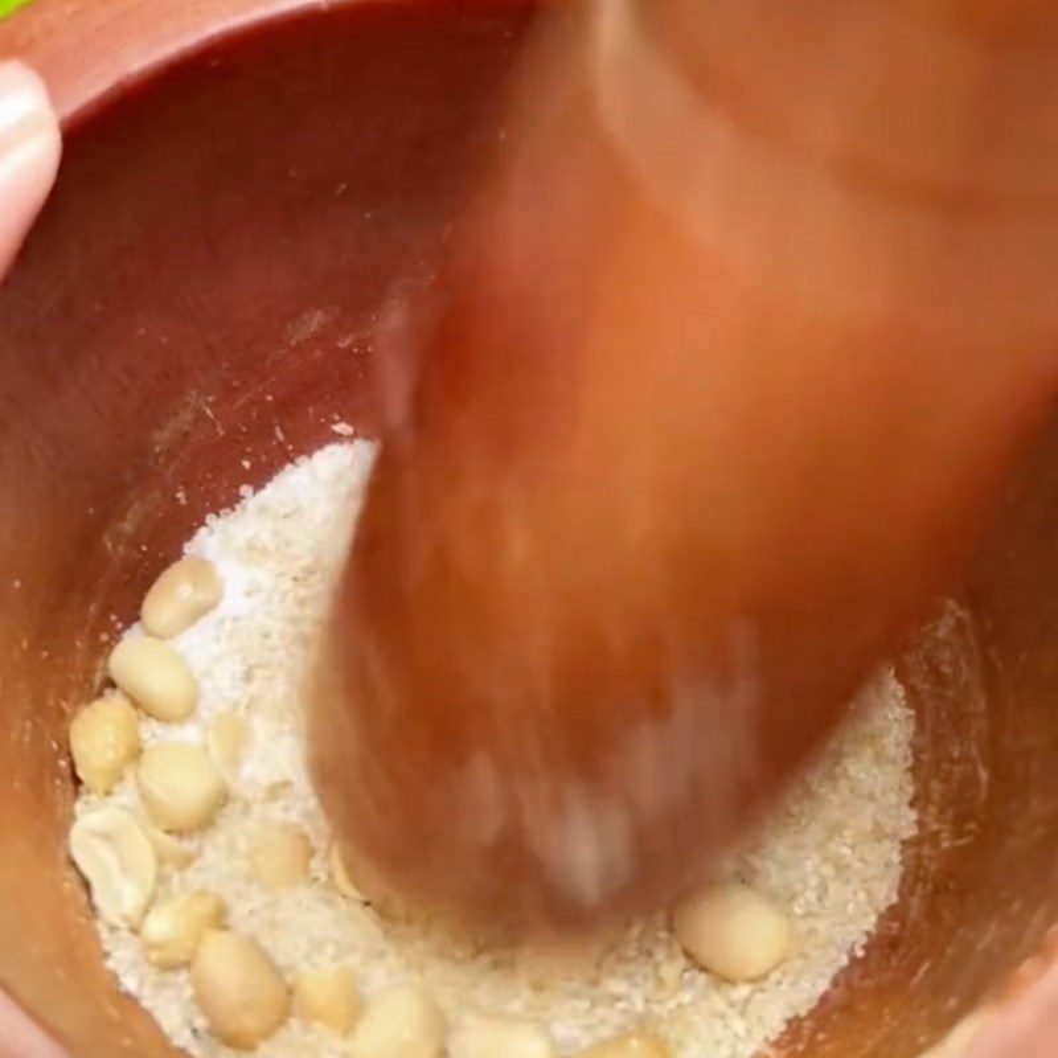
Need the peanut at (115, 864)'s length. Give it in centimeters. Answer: approx. 1.4 cm
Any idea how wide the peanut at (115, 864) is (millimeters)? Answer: approx. 9 mm
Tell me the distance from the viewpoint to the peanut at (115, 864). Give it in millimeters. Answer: approx. 301 mm
